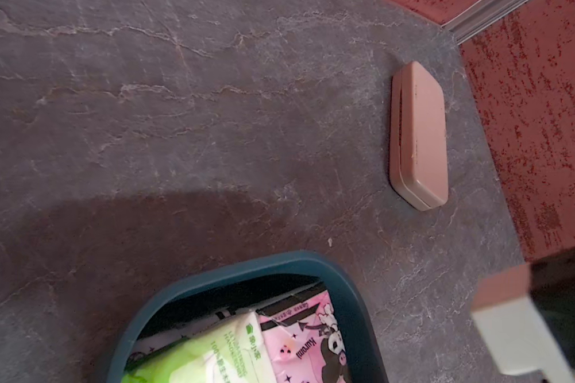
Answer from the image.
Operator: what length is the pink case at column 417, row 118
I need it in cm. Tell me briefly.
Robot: The overall length of the pink case at column 417, row 118 works out to 16.5 cm.
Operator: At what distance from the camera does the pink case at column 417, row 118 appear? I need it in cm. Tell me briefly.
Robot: The camera is separated from the pink case at column 417, row 118 by 42.5 cm.
